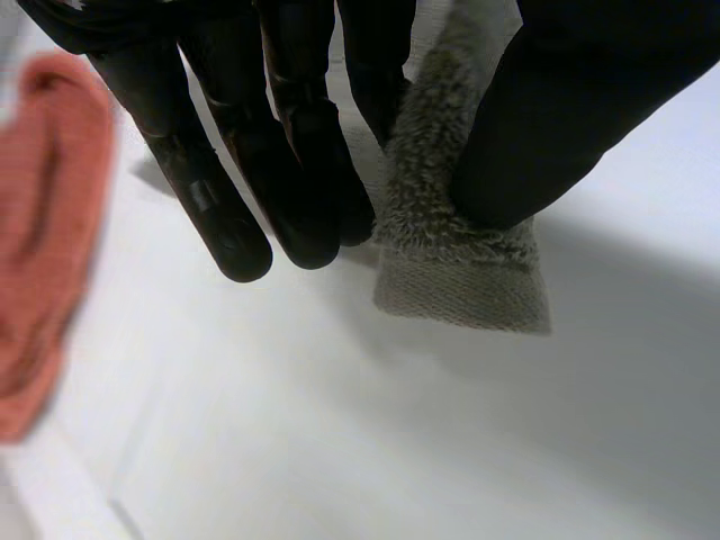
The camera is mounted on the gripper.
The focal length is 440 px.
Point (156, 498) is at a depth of 27.2 cm.
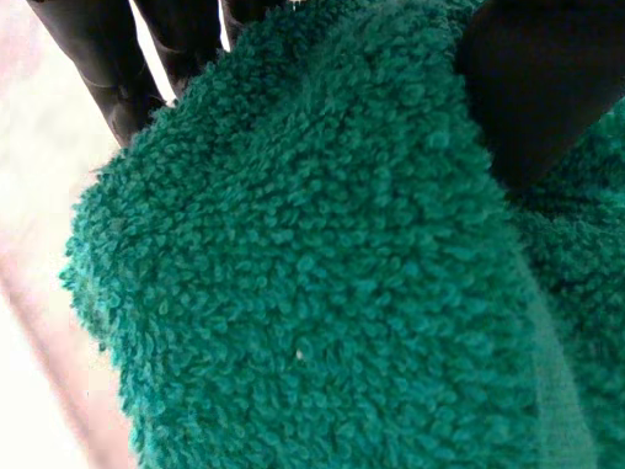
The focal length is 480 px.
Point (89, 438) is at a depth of 55.1 cm.
